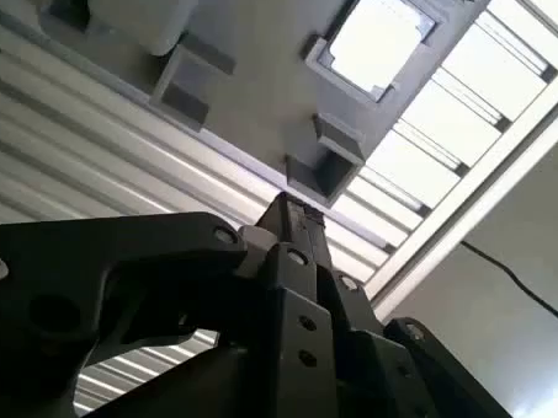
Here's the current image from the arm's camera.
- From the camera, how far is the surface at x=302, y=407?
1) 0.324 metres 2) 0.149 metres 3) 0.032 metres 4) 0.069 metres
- 4)
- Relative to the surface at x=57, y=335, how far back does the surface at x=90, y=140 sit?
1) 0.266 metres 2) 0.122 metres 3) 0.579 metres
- 1)
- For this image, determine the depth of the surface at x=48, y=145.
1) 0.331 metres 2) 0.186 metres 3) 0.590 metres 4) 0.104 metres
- 1)
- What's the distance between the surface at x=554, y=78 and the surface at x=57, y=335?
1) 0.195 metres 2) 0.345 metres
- 2)
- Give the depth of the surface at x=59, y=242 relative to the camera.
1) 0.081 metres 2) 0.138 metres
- 1)
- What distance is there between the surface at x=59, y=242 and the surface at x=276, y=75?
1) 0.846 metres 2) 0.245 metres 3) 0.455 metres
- 2)
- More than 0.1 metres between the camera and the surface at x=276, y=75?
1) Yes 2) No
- 1)
